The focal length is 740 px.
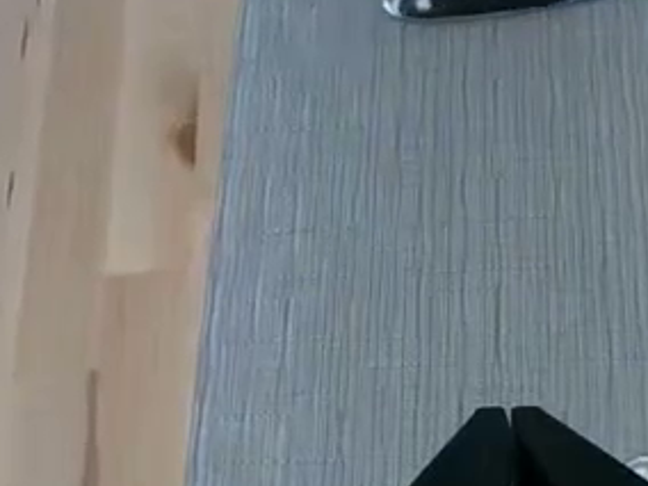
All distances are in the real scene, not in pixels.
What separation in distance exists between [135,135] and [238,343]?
0.447ft

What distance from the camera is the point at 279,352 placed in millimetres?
355

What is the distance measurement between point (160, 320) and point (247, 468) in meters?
0.09

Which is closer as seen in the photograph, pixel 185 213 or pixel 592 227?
pixel 592 227

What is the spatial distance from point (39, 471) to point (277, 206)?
0.554ft

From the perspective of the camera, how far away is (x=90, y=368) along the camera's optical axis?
14.87 inches

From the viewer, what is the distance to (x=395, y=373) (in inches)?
13.18

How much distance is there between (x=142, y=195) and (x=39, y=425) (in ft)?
0.41

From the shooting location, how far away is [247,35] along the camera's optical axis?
1.424ft

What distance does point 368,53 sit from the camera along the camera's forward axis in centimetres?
40.9

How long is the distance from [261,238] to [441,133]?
0.345 feet

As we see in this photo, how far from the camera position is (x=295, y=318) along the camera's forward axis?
0.36 m

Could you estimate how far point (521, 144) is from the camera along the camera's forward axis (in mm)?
364

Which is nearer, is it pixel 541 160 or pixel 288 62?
pixel 541 160

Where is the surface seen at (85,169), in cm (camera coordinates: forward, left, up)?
(42.5, 12.4, 3.7)

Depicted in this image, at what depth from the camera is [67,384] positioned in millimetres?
378

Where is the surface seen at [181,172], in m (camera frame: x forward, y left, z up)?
(0.409, 0.072, 0.036)

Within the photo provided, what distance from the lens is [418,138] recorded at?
380 mm

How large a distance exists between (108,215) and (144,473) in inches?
5.41

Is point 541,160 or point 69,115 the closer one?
point 541,160

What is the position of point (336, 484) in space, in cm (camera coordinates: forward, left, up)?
(32.2, -0.6, -10.7)
